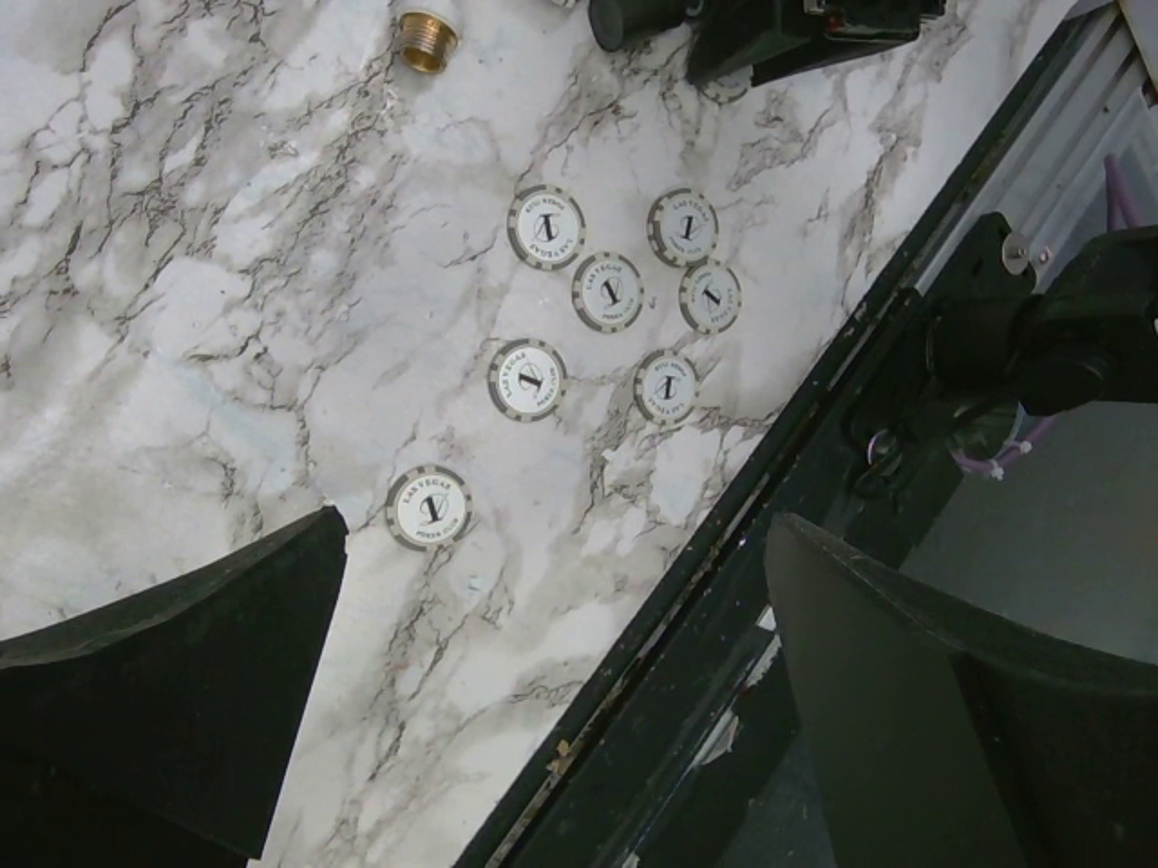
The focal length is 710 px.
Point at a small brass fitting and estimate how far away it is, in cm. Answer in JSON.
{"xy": [427, 40], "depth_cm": 28.8}
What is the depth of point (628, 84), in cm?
35.5
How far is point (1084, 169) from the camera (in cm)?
53.0
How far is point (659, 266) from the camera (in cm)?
37.2
